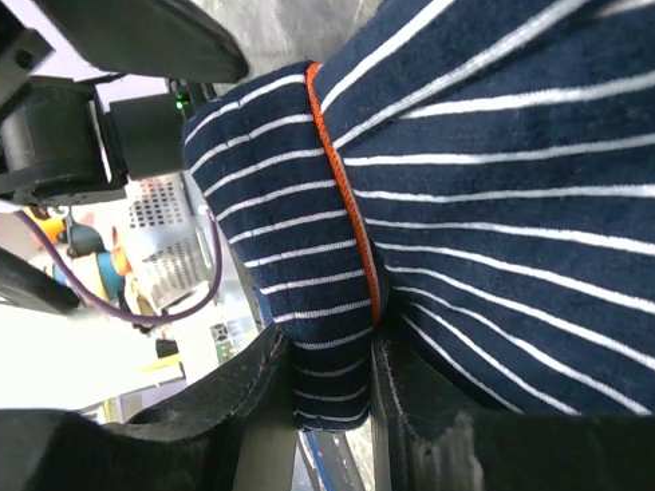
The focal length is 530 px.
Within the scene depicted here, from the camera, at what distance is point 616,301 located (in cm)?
6.5

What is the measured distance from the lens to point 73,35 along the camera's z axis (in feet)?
0.53

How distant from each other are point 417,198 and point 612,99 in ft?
0.13

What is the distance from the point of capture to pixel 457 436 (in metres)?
0.03

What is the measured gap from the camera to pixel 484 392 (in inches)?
3.79

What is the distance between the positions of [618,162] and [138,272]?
2.773 ft

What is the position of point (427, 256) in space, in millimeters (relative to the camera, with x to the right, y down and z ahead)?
(19, 2, 97)

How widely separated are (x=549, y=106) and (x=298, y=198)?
60 mm

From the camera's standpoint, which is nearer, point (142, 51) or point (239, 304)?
point (142, 51)

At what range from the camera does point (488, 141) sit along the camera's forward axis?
0.07 meters

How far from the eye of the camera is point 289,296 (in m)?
0.12

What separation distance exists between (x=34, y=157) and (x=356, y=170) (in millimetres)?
332

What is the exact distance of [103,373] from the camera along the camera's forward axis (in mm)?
2540

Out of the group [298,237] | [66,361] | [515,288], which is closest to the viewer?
[515,288]

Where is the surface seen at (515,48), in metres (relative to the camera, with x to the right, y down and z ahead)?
(0.022, -0.023, 0.062)

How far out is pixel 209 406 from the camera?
7.9 centimetres

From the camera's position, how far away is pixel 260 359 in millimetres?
102

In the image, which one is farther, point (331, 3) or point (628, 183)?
point (331, 3)

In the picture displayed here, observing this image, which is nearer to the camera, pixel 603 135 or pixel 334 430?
pixel 603 135

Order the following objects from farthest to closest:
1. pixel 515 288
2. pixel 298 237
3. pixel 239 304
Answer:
pixel 239 304 > pixel 298 237 > pixel 515 288

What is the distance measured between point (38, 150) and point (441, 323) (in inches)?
13.60

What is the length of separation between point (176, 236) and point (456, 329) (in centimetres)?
77.4

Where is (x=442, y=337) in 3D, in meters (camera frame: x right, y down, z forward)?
(0.023, 0.019, 0.106)
